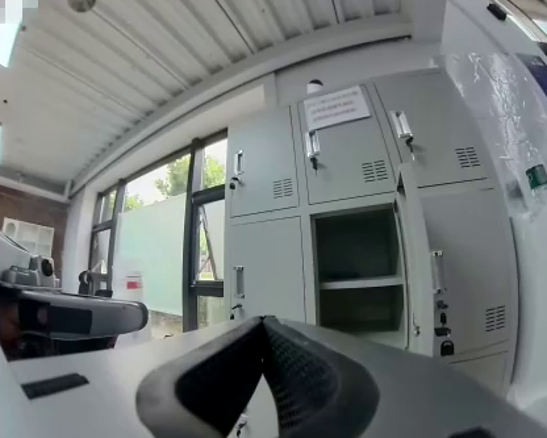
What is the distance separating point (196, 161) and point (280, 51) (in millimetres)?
1250

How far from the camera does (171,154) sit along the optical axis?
2098 millimetres

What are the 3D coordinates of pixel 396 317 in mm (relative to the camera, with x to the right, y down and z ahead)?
(464, 371, 640)

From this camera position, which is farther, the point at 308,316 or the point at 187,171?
the point at 187,171

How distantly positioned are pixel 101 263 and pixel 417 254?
3.622 metres

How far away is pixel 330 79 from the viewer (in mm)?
1195

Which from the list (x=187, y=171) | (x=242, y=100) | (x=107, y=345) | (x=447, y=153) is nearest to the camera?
(x=107, y=345)

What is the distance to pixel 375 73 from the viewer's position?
3.511ft

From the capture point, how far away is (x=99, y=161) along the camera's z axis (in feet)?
7.263

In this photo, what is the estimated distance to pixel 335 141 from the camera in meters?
0.608

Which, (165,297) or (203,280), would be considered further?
(165,297)

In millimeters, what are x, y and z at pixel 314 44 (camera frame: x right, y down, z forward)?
(310, -1265, 1150)

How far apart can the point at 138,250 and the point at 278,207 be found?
2156 mm

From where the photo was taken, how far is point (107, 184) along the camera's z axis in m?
2.552

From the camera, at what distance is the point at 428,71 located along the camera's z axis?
1.681ft

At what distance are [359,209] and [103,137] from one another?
9.718 feet

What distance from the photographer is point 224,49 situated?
1.292m

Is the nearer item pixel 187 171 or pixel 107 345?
pixel 107 345

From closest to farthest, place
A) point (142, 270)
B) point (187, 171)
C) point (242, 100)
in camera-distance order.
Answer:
1. point (142, 270)
2. point (242, 100)
3. point (187, 171)

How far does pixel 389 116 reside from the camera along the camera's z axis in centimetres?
54.8

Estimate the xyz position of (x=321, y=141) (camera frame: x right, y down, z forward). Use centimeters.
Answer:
(16.1, -25.8, 62.8)

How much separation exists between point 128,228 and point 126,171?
794 millimetres

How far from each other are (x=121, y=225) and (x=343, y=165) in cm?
288.8
